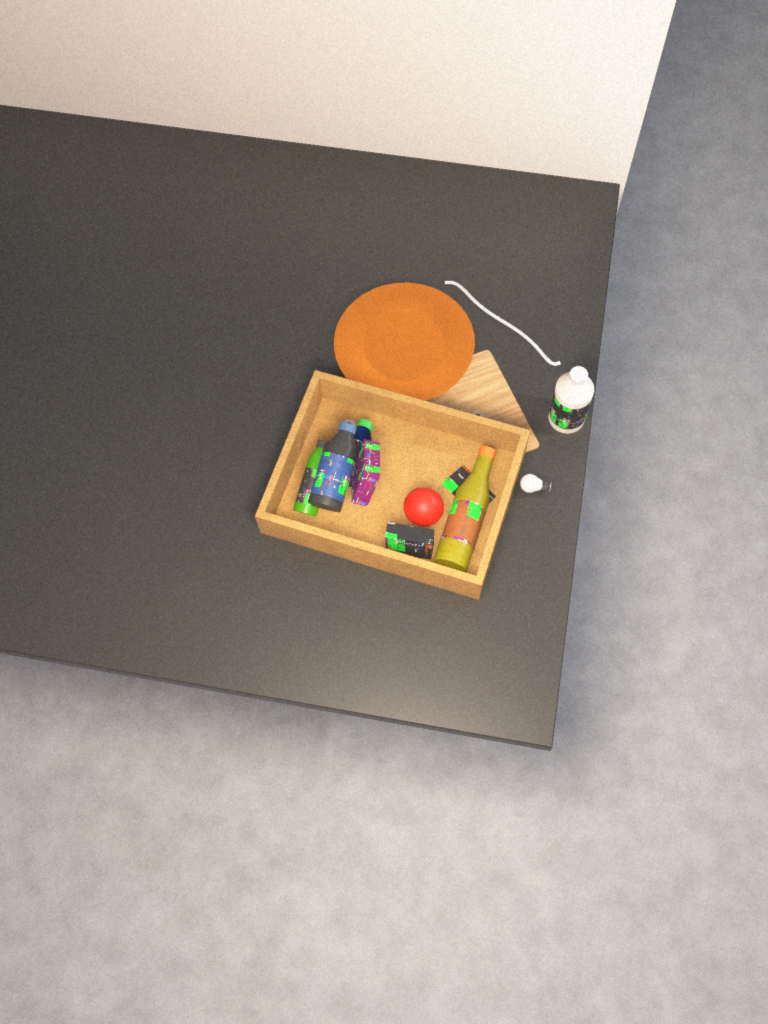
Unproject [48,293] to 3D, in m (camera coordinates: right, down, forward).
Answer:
(-0.657, -0.428, 2.070)

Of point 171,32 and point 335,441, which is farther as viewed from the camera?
point 171,32

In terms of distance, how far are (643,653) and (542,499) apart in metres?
0.832

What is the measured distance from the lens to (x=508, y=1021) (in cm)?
223.4

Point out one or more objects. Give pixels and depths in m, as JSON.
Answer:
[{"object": "bottle", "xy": [466, 515], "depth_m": 1.795}, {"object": "plate", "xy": [405, 340], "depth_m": 2.003}]

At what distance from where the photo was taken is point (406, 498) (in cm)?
182.0

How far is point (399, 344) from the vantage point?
78.74 inches

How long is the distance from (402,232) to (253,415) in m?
0.495

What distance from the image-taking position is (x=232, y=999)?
226.4 centimetres

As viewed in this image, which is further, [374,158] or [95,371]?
[374,158]

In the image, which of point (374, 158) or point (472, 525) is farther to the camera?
point (374, 158)

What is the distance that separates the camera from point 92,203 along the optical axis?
2.153 meters

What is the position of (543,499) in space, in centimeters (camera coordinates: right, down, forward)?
(28.3, -2.2, 187.3)

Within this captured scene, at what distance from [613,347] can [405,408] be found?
3.847ft

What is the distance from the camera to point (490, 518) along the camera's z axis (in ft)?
6.094

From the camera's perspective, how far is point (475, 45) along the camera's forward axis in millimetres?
1889

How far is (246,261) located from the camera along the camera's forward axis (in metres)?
2.088

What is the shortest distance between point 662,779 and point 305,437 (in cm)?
119.3
